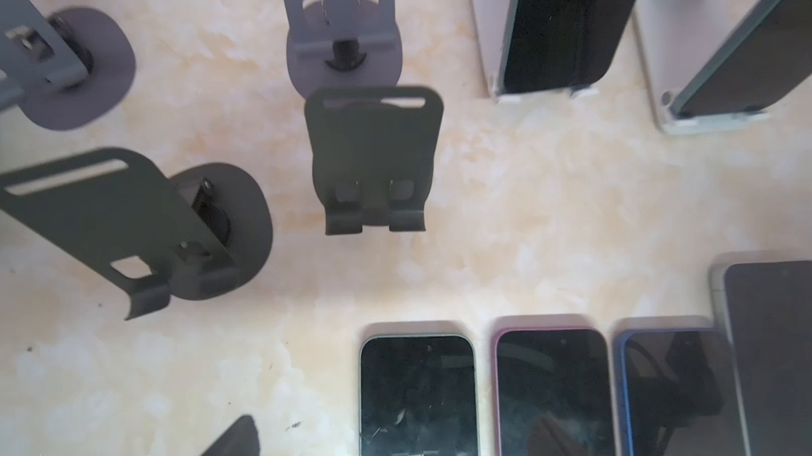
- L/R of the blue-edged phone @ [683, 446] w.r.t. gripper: right
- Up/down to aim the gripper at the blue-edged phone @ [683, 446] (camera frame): down
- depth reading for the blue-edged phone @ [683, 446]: 0.206 m
